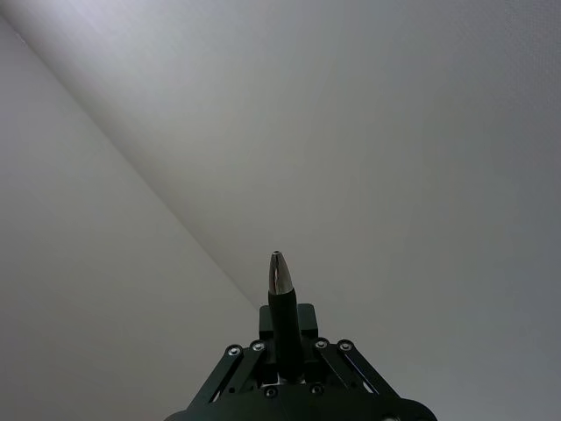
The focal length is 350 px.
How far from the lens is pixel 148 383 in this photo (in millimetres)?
689

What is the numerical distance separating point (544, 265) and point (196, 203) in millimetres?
547

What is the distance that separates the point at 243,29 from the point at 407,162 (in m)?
0.190

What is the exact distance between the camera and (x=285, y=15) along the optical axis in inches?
10.73

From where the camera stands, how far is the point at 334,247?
1.403ft

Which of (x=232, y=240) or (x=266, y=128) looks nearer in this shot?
(x=266, y=128)

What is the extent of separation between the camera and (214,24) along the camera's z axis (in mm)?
338

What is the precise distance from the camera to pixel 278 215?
475 millimetres

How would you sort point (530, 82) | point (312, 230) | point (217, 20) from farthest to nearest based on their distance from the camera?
point (312, 230)
point (217, 20)
point (530, 82)

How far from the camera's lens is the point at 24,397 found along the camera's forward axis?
622 mm

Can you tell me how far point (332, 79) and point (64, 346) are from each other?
2.313ft

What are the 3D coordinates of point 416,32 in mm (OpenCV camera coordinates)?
(87, -112, 215)

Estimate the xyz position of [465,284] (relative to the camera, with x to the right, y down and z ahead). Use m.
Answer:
(0.172, 0.068, 0.316)

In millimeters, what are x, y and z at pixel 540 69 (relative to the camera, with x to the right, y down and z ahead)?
(141, -76, 185)

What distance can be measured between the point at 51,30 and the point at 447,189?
0.775m

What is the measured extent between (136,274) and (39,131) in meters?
0.397

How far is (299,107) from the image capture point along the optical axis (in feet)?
1.072

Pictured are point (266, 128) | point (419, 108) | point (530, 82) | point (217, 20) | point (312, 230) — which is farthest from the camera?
point (312, 230)

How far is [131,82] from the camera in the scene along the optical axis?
1.836 feet

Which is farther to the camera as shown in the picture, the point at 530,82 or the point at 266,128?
the point at 266,128

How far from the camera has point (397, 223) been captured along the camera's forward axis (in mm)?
329

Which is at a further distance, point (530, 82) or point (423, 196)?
point (423, 196)

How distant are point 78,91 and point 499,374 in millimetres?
911
